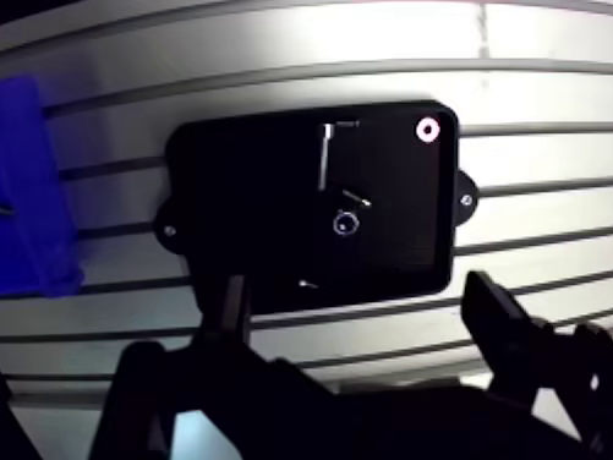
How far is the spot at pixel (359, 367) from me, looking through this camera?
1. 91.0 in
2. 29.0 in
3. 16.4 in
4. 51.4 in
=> 3
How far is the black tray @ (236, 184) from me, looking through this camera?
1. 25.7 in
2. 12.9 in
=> 2
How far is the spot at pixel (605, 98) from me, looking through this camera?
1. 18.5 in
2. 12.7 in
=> 2
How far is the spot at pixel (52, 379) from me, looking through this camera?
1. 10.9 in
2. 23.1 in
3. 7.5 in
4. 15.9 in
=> 4
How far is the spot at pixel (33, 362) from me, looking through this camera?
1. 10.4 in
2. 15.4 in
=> 2
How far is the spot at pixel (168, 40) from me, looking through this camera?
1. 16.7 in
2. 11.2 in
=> 2
